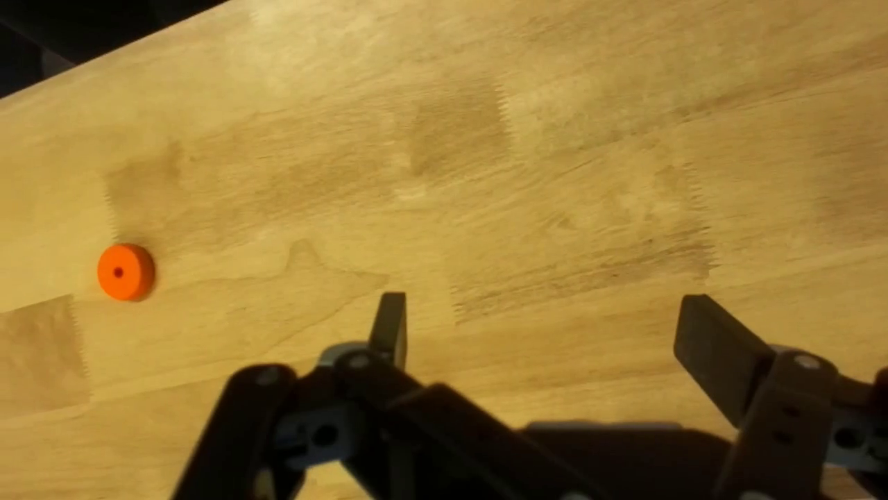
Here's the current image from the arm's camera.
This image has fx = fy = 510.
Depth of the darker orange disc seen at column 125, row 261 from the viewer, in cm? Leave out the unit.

32.8

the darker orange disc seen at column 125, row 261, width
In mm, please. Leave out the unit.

38

